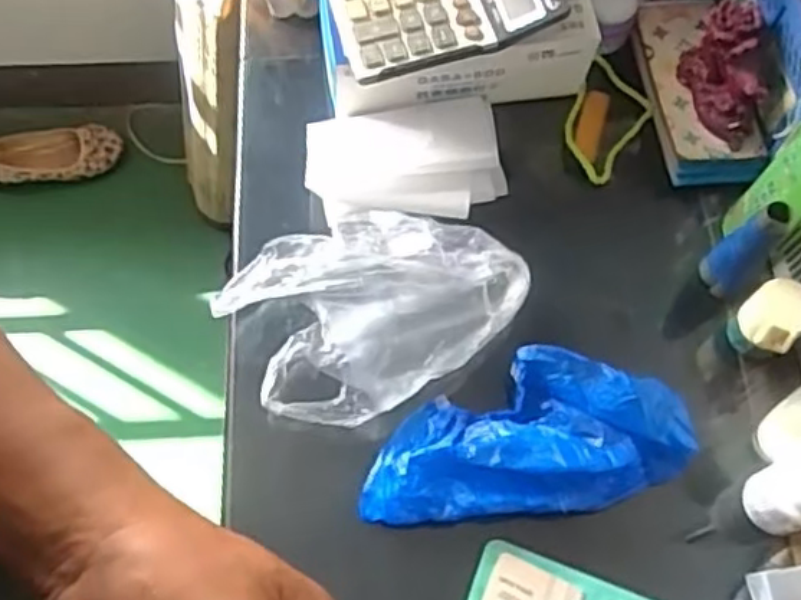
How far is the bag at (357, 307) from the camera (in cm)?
64.1
